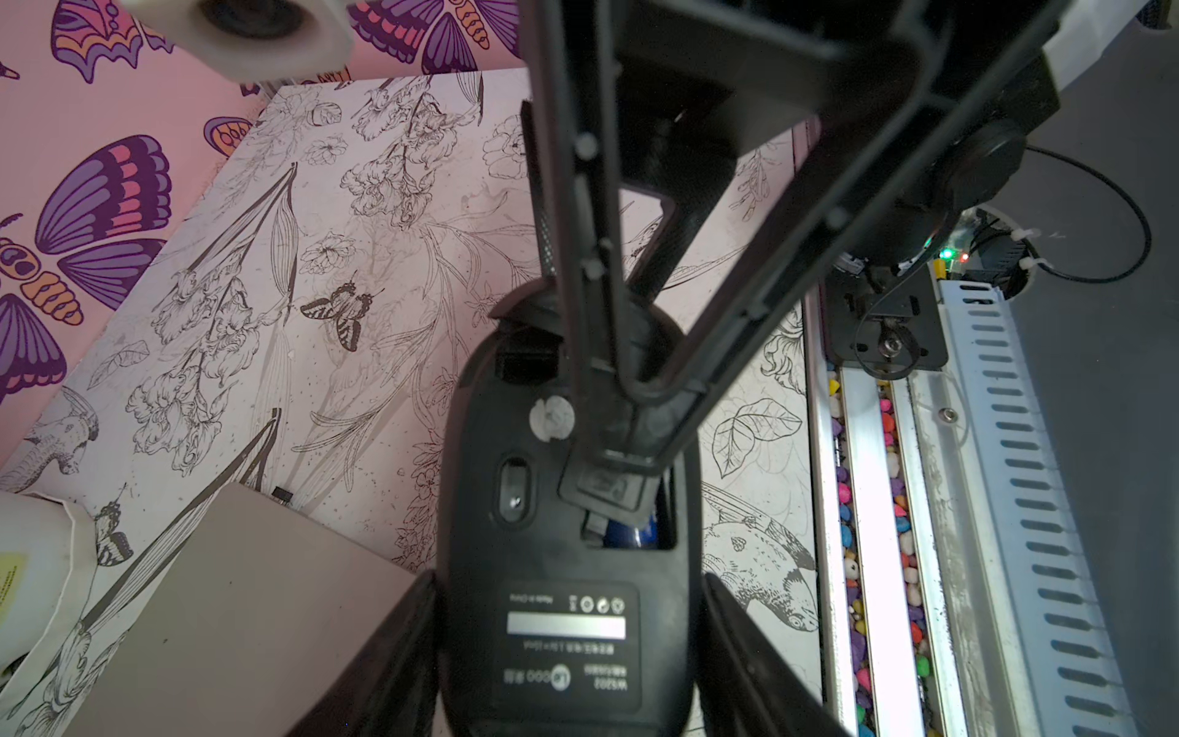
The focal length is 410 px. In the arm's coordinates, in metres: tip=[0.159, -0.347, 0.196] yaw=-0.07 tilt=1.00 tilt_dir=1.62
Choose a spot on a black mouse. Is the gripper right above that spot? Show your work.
Black mouse: pixel (568, 645)
Where the gripper would land: (571, 595)
Error right in the image: about 0.003 m
Error up in the image: about -0.008 m
Image right, in the arm's axes = (cos(yaw), sin(yaw)) = (cos(-0.07), sin(-0.07)) = (0.998, -0.070)
Image up, in the arm's axes = (-sin(yaw), cos(yaw)) = (0.070, 0.998)
Move = error right * image right + error up * image up = 0.003 * (0.998, -0.070) + (-0.008) * (0.070, 0.998) = (0.002, -0.008) m
Goal = tip + move = (0.159, -0.347) + (0.002, -0.008) = (0.161, -0.355) m
Length of the move = sqrt(0.002^2 + (-0.008)^2) = 0.008 m
Lined up (within 0.02 m)? 0.008 < 0.02, so yes
